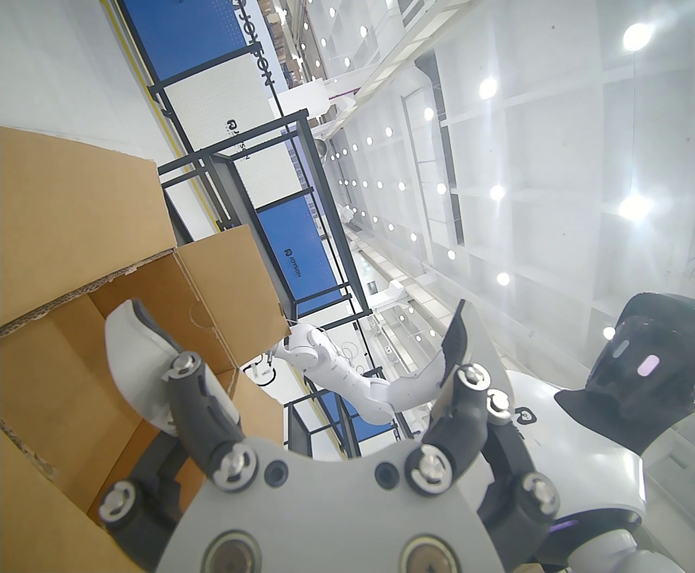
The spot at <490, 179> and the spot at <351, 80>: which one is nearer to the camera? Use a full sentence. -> Between the spot at <351, 80> and the spot at <490, 179>, the nearer to the camera turns out to be the spot at <490, 179>.
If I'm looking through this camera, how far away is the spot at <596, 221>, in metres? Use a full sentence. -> The distance from the camera to the spot at <596, 221> is 3.42 metres.
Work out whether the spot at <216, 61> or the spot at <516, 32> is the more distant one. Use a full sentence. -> Checking the spot at <216, 61> against the spot at <516, 32>, the farther from the camera turns out to be the spot at <516, 32>.
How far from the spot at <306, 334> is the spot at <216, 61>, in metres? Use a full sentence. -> The straight-line distance between the spot at <216, 61> and the spot at <306, 334> is 2.99 metres.
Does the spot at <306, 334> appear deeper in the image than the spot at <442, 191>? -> No
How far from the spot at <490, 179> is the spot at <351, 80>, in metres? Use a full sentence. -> Going straight from the spot at <351, 80> to the spot at <490, 179> covers 3.70 metres.
